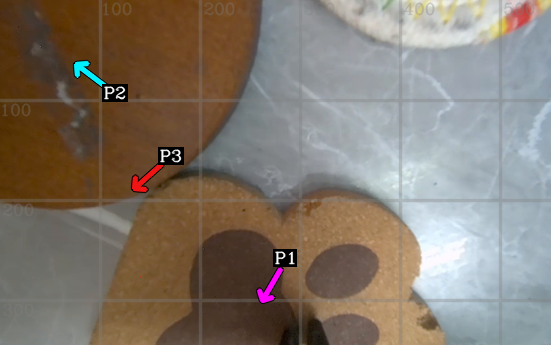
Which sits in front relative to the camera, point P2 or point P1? point P2
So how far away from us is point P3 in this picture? 0.079m
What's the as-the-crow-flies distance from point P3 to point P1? 0.052m
